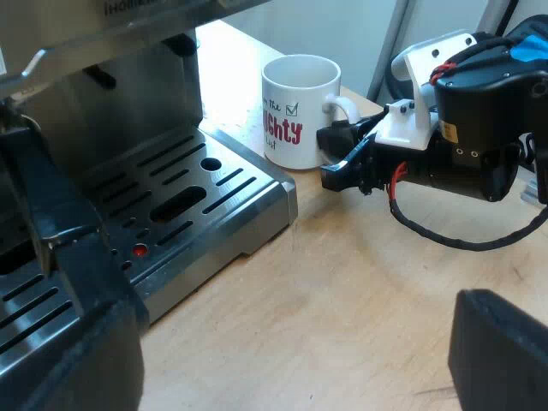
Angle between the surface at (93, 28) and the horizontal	89 deg
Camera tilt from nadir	47 deg
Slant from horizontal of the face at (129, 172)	3 deg
